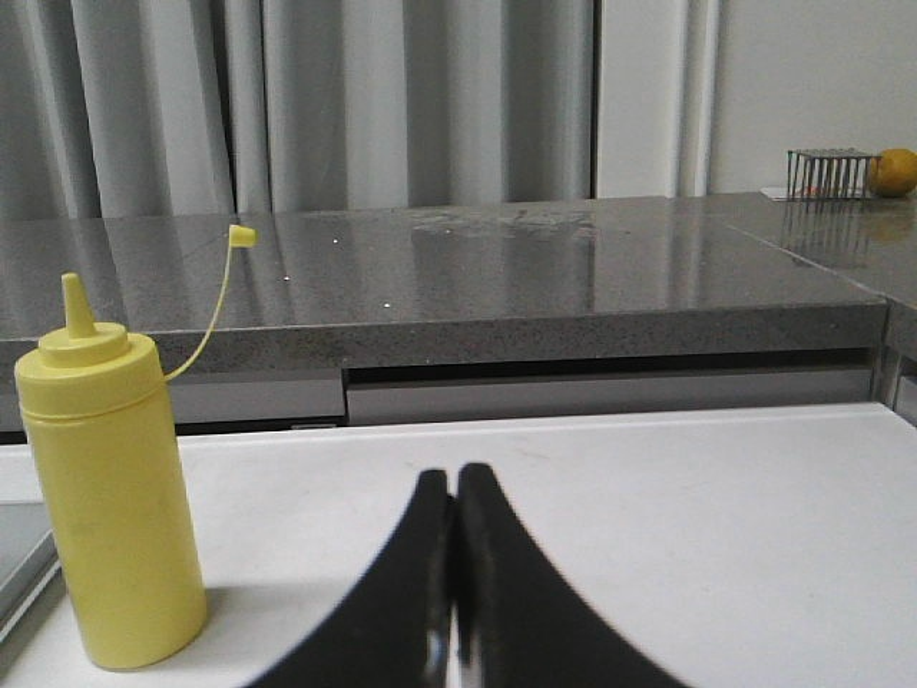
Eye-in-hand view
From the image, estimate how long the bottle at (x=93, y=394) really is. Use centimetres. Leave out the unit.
20.0

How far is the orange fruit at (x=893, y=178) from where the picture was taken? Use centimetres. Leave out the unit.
103.5

